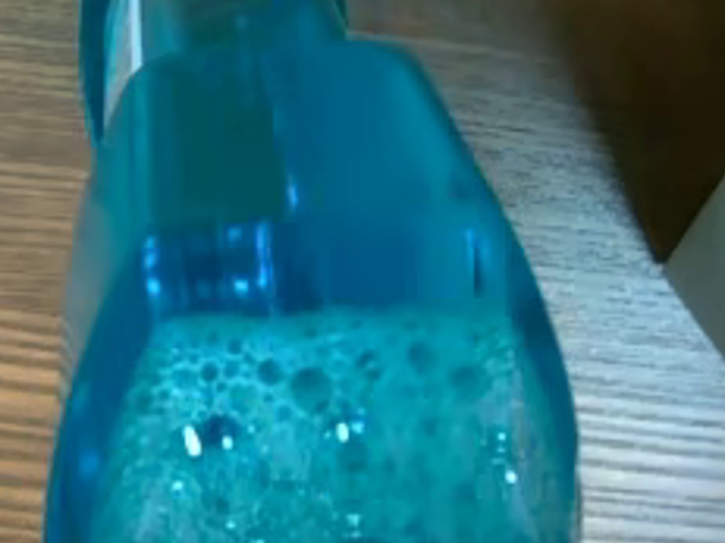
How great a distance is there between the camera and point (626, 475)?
0.883 ft

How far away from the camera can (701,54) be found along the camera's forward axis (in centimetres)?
20.1

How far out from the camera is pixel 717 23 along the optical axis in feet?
0.648

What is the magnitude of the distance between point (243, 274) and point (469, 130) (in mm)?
148

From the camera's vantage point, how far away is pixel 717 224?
218 millimetres

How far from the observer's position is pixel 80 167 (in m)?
0.190

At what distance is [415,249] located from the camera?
0.060m

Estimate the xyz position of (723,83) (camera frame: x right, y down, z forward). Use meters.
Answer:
(0.066, -0.035, 0.205)

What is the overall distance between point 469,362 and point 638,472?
0.223m

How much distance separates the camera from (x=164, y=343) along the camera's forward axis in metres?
0.057

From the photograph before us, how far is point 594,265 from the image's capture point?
227 millimetres

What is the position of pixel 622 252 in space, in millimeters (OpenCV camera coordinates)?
(53, -4, 226)

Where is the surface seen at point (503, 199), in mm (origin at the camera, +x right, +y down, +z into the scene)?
(27, -14, 212)

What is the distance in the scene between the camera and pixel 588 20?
0.632 feet
